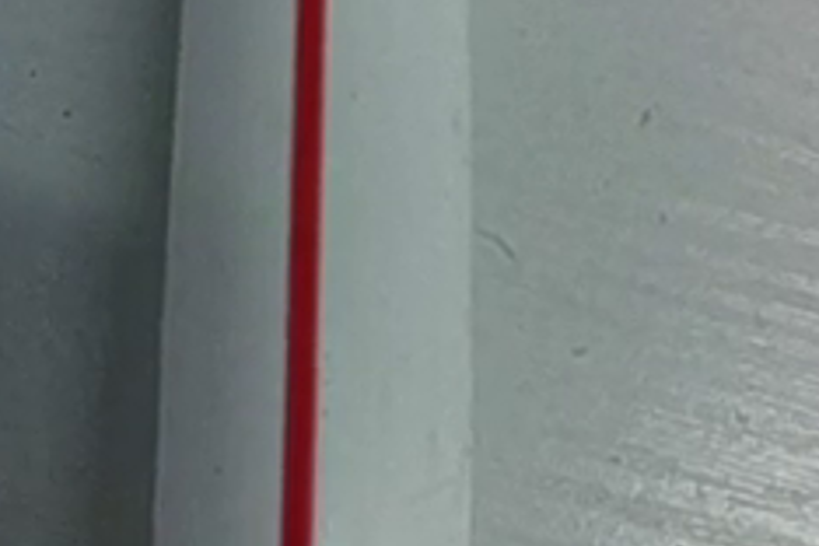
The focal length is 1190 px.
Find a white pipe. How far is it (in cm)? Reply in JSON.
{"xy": [225, 432], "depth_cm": 10.4}
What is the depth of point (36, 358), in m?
0.12
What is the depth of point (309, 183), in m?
0.11
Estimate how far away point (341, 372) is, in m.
0.10
